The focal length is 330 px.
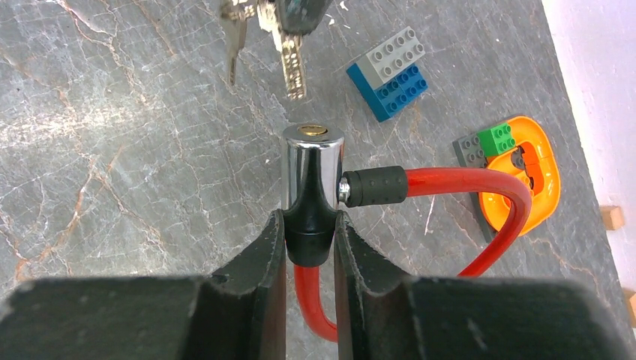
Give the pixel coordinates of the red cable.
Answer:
[465, 184]

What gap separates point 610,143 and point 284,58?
0.578 meters

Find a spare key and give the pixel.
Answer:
[232,37]

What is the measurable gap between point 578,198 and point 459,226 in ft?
0.795

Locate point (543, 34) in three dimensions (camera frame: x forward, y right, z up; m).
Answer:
(0.471, 0.333, 0.215)

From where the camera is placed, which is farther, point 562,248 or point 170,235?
point 562,248

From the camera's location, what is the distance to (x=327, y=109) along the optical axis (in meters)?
0.314

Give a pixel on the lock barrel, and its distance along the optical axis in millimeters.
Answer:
[311, 172], 120 millimeters

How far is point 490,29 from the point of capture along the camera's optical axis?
0.424 meters

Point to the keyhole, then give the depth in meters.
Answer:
(313, 131), 0.125 meters

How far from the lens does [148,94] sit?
0.826ft

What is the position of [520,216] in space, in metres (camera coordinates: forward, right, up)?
(0.189, 0.119, -0.021)

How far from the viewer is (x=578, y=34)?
0.478 m

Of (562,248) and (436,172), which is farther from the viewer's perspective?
(562,248)

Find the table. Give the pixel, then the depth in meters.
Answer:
(112, 150), 0.238 meters

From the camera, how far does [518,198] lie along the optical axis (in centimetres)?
17.6

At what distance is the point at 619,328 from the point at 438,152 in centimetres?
35.6

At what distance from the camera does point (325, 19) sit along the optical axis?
1.060 ft

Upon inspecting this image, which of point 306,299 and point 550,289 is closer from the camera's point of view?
point 550,289

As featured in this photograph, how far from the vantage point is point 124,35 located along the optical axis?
249 mm

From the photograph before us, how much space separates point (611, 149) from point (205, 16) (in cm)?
58.3

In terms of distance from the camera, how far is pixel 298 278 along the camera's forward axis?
0.150m
